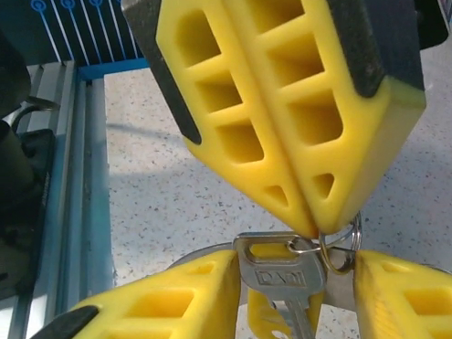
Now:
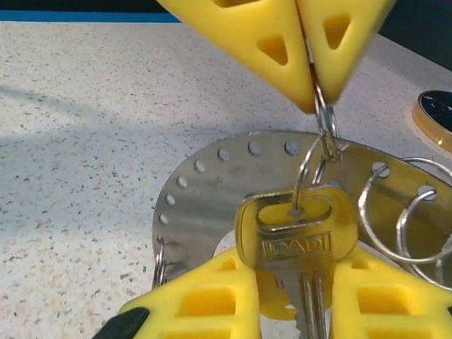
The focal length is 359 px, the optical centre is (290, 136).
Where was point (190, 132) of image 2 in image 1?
hidden
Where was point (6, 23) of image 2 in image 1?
[143, 70]
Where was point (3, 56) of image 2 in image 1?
[140, 100]
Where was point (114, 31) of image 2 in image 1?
hidden
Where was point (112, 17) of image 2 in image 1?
hidden
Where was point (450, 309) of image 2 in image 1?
on the gripper
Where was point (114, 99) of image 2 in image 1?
hidden
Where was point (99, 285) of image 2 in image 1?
hidden
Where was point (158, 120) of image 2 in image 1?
hidden
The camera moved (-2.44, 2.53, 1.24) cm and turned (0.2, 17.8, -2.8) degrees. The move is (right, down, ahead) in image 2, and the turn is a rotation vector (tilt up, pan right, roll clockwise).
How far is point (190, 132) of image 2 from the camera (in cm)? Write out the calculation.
Match in image 1: hidden, so can't triangulate
Depth ≈ 32.2 cm
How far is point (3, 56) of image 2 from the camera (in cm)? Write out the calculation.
Match in image 1: (140, 100)
Lens distortion: too large to triangulate
Depth ≈ 35.7 cm
